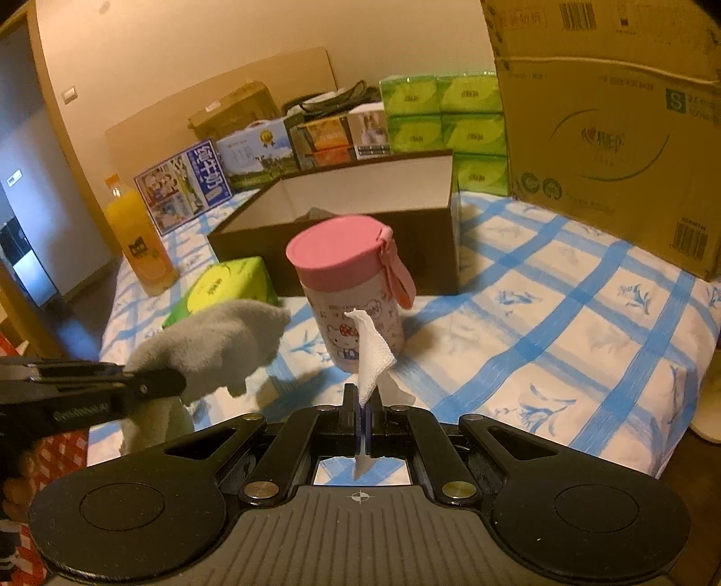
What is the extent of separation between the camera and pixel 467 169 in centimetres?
60.4

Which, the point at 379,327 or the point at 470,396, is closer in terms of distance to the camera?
the point at 470,396

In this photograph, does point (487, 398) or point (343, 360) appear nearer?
point (487, 398)

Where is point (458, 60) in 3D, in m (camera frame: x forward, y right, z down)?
(0.980, 0.376, -0.950)

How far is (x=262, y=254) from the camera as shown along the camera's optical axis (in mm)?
439

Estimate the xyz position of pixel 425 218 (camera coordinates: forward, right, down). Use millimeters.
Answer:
(343, 70, -98)

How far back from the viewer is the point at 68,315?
83.21 inches

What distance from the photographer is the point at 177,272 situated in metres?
0.674

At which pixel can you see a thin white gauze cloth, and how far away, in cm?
(372,356), 12.8 cm

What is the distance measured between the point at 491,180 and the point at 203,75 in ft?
5.495

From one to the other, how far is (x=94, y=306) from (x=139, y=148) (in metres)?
1.409

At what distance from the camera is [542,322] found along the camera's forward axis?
1.097 feet

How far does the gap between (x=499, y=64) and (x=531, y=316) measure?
1.377 feet

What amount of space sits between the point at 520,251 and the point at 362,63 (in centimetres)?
157.0

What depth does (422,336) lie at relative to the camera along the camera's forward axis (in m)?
0.367

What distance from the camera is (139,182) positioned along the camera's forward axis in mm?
824

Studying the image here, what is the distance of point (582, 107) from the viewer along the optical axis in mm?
336

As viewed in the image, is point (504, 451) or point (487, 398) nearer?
point (504, 451)
